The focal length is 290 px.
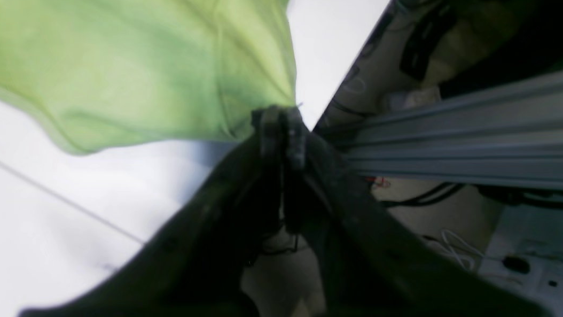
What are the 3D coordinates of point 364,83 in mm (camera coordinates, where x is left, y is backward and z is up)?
(-303, -1045, 275)

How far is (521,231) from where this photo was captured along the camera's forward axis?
111.0 cm

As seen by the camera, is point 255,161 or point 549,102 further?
point 549,102

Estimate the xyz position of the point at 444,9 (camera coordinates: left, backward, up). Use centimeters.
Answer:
(-65.8, -114.0, 60.1)

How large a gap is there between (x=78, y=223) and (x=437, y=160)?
287mm

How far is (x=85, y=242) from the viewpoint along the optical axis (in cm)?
16.6

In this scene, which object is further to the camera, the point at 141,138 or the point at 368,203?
the point at 141,138

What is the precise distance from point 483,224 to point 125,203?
54.59 inches

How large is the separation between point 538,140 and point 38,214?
30.4cm

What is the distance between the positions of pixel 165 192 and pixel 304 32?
14.2 centimetres

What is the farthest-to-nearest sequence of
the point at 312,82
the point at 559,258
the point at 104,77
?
1. the point at 559,258
2. the point at 312,82
3. the point at 104,77

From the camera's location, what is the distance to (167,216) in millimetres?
178

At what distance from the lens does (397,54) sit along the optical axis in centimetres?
109.3

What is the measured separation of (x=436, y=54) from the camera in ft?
3.704

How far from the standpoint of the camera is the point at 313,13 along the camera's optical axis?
20.5cm

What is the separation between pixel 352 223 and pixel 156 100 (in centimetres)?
12.4

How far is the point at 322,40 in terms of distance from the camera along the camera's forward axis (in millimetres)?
207

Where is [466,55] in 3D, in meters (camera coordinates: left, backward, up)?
(-0.760, -1.167, 0.423)

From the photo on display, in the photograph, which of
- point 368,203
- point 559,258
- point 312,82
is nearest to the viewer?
point 368,203

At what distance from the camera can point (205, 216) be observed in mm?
68

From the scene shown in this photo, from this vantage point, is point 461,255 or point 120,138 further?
point 461,255

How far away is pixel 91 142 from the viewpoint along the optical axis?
0.514 ft
